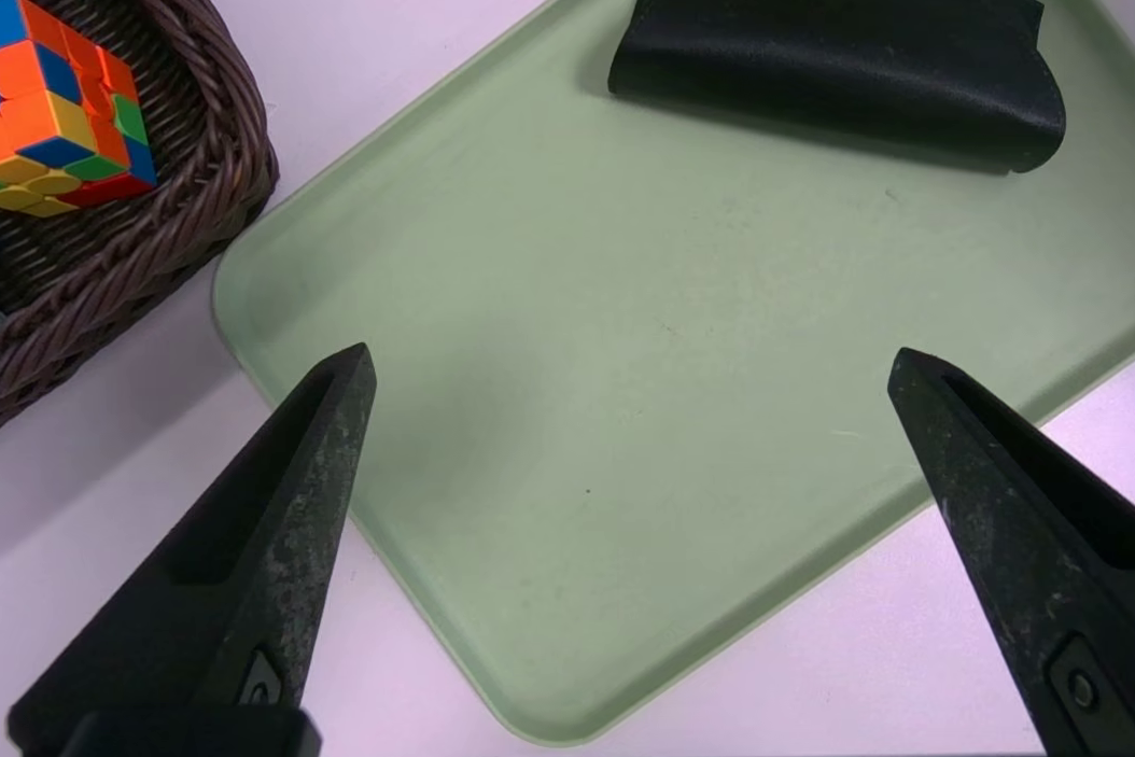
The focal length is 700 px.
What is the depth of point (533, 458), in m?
0.31
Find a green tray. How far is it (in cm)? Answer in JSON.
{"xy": [646, 376], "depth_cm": 30.6}
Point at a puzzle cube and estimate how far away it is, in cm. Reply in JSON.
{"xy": [22, 103], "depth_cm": 24.1}
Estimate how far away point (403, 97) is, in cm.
31.3
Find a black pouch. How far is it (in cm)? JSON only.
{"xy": [841, 75], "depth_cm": 26.4}
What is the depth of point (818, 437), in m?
0.30
